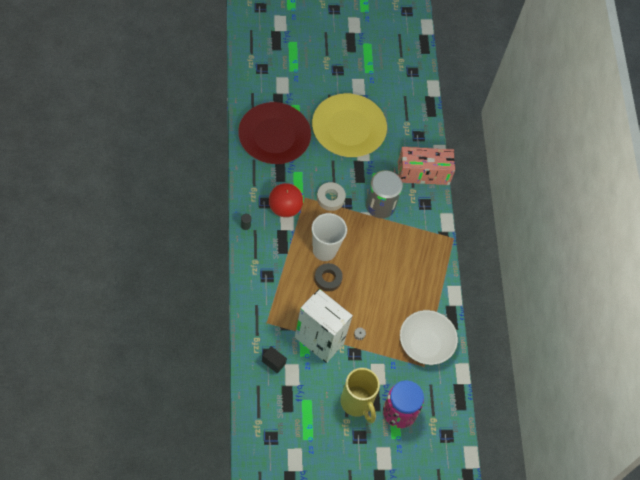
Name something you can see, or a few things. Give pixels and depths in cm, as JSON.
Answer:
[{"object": "bowl", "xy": [428, 337], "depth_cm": 269.3}]

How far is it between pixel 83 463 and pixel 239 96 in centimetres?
104.6

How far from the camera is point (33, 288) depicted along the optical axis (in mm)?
3306

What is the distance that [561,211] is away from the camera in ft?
9.517

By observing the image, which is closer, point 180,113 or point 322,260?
point 322,260

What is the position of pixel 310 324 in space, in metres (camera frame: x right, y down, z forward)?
(-0.021, 0.183, 2.547)

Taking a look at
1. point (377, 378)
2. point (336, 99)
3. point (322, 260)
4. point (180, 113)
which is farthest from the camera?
point (180, 113)

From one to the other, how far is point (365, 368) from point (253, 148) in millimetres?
657

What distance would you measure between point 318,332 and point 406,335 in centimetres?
23.9

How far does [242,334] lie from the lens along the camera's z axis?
2657mm

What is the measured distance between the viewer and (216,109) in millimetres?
3634

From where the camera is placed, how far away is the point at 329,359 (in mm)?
2645

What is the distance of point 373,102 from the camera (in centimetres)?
295.9

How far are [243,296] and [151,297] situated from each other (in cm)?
69.7

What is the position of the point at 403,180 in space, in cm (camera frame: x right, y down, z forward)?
(20.3, -14.5, 286.9)

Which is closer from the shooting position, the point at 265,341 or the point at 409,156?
the point at 265,341

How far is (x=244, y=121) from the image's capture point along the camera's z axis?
9.505 ft

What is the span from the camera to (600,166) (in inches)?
103.26
